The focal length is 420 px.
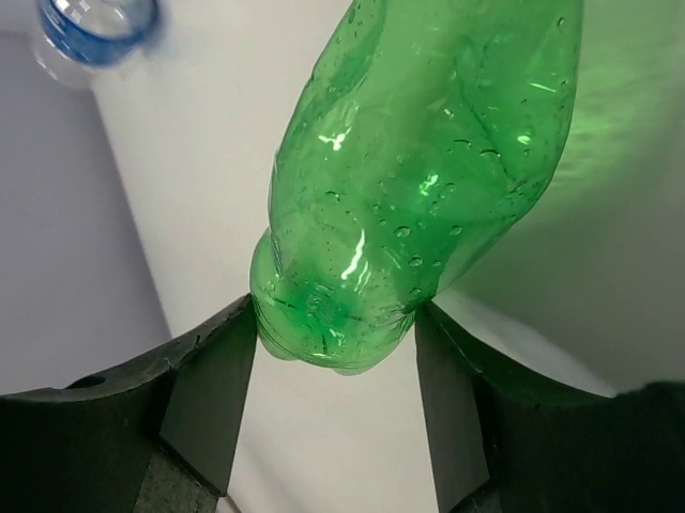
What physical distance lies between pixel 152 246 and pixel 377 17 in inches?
20.68

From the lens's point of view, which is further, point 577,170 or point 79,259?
point 79,259

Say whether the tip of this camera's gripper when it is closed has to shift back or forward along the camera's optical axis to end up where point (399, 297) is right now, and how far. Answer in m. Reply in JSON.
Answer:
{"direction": "back", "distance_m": 0.035}

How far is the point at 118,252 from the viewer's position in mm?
602

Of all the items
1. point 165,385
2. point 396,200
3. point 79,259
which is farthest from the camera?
point 79,259

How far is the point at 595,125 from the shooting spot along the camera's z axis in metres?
0.100

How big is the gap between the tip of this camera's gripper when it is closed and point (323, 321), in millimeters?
28

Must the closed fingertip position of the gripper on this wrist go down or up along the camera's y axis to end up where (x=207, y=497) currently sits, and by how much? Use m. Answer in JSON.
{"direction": "down", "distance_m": 0.038}

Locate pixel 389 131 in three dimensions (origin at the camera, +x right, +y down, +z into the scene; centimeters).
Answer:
(0.8, -2.7, 9.2)

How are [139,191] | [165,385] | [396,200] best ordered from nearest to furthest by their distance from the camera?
1. [165,385]
2. [396,200]
3. [139,191]

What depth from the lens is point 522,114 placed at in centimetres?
8.8

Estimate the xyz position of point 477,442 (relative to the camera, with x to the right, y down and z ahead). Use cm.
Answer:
(2.2, 3.2, 7.1)

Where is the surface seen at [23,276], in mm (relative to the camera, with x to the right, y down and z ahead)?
(-428, 30, 540)

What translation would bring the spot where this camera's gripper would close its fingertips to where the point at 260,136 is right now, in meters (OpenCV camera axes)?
(-0.044, -0.084, 0.082)

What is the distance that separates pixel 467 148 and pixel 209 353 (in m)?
0.075

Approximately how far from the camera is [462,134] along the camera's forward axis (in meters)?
0.090

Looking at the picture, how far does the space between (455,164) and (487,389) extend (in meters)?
0.048

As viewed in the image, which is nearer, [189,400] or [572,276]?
[189,400]

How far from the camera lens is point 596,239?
4.25 inches

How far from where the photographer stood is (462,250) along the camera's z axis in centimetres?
10.8

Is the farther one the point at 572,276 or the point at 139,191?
the point at 139,191

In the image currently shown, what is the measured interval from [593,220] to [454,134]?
0.047 meters

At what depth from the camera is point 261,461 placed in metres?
0.441

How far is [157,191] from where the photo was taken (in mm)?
436

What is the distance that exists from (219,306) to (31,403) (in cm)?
35.5

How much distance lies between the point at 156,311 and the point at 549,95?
2.178ft

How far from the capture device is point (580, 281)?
11.5 centimetres
